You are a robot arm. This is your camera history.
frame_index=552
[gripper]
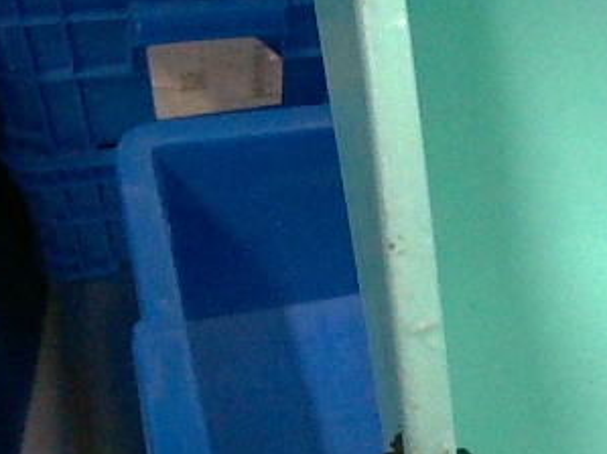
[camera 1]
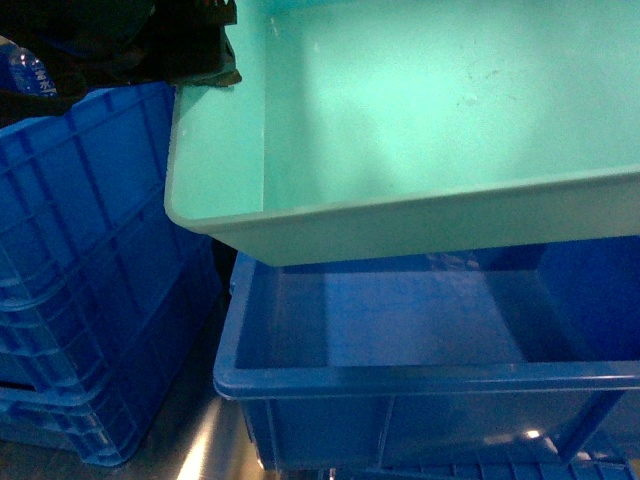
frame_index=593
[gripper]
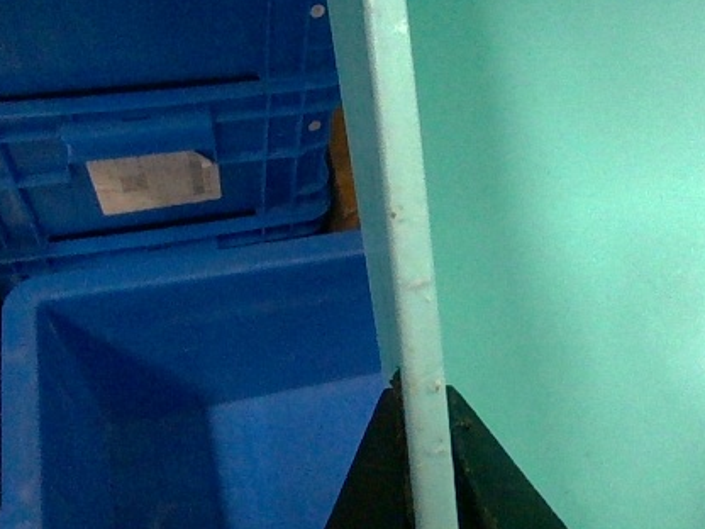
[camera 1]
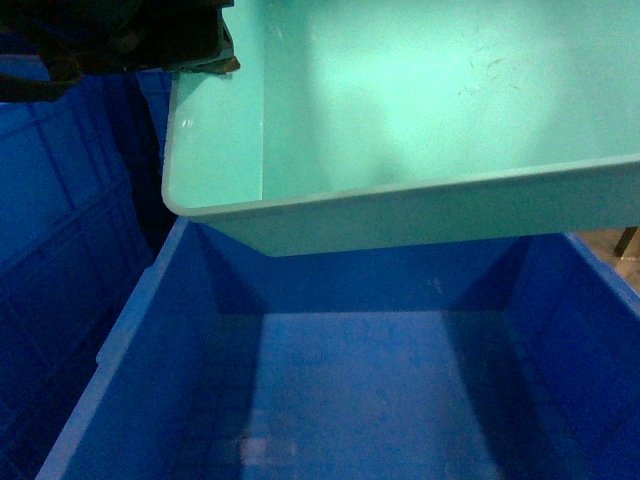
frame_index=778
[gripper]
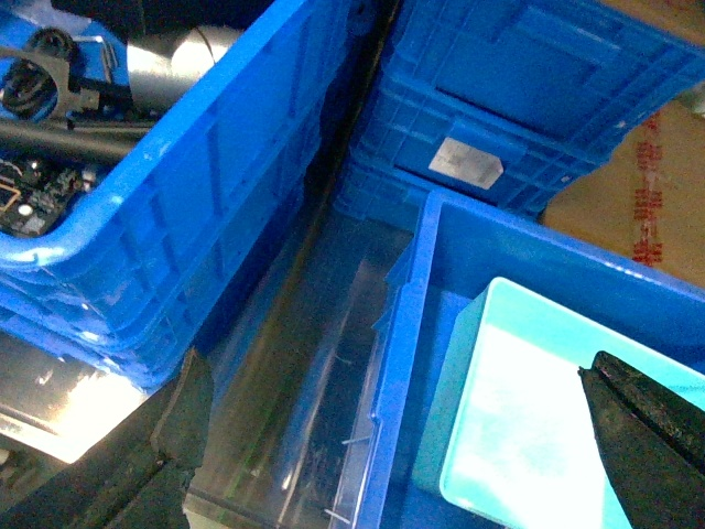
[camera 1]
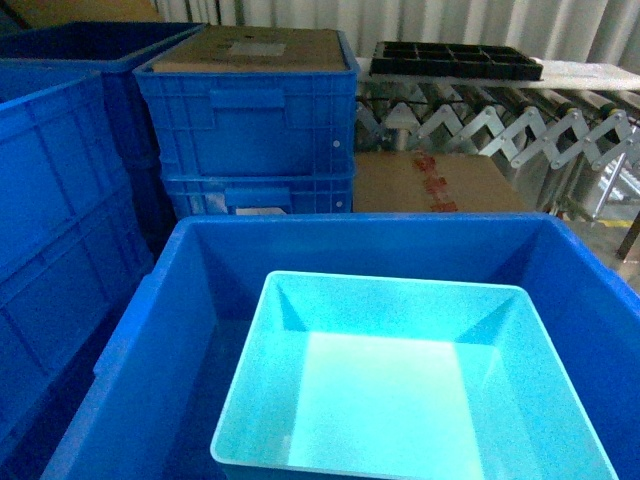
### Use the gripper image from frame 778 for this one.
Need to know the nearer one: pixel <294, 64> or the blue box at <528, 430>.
pixel <294, 64>

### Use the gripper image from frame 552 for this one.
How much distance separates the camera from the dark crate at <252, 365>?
537 mm

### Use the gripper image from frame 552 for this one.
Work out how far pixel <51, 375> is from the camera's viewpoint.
684 mm

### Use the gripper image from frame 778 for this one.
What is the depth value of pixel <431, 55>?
500 mm

